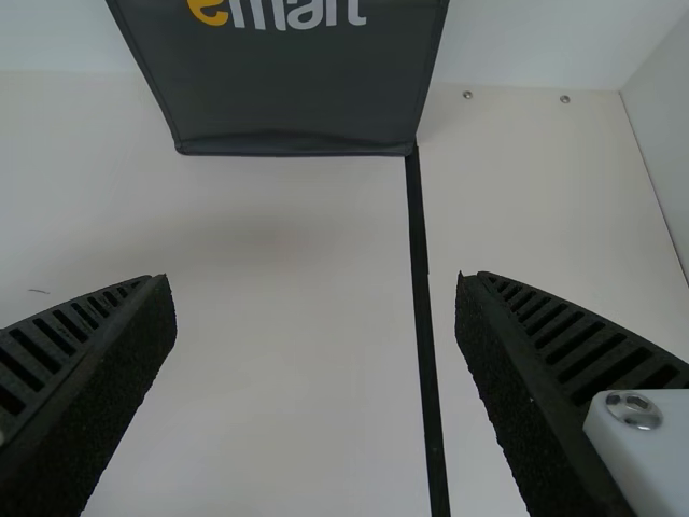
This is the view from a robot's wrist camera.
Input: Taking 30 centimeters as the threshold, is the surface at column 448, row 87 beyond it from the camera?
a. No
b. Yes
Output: b. Yes
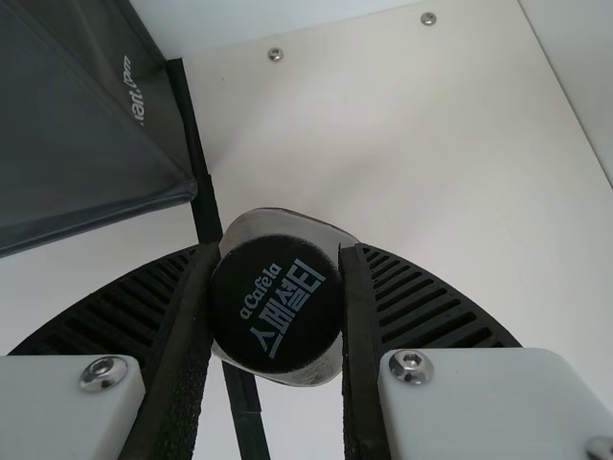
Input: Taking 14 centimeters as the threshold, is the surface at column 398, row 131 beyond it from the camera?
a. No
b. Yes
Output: b. Yes
